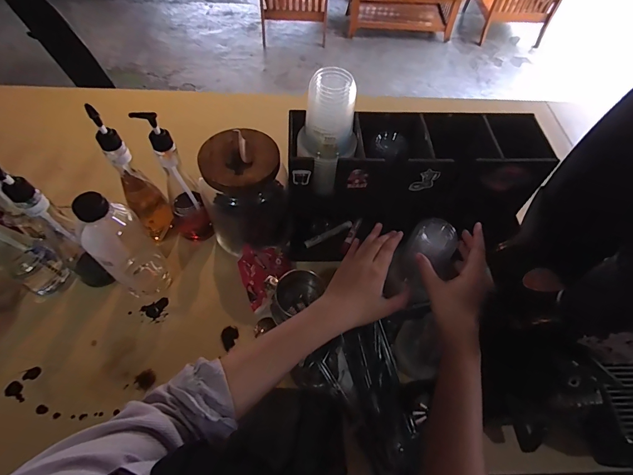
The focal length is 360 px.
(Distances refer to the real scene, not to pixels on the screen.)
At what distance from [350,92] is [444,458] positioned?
45.5 cm

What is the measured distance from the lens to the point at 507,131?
1.872 ft

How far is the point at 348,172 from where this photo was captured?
538 mm

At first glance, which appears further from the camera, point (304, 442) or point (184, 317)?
point (184, 317)

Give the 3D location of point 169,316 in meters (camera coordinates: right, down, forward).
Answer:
(-0.260, 0.138, 0.633)

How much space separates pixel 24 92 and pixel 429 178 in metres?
0.993

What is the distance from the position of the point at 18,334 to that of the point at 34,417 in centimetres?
14.6

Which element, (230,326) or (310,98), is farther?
(230,326)

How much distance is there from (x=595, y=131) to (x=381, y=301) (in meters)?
0.378

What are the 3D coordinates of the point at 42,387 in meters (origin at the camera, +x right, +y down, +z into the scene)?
(-0.426, 0.232, 0.558)

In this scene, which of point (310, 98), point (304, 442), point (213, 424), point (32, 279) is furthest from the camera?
point (32, 279)

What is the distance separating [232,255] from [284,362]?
30.5 cm

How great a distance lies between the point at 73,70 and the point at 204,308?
3.129ft

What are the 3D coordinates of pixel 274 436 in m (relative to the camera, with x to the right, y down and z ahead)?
(-0.062, 0.293, 0.530)

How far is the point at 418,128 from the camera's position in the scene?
552mm

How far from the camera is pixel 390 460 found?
523 millimetres

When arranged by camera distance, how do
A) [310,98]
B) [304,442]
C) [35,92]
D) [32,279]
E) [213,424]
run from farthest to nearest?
[35,92]
[32,279]
[304,442]
[310,98]
[213,424]

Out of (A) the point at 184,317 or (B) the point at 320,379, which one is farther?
(A) the point at 184,317

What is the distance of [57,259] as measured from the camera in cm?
62.0

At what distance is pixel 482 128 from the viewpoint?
22.55 inches

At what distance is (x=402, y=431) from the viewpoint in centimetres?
53.8

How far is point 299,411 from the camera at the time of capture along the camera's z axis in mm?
553

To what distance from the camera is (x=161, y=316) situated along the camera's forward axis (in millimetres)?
629
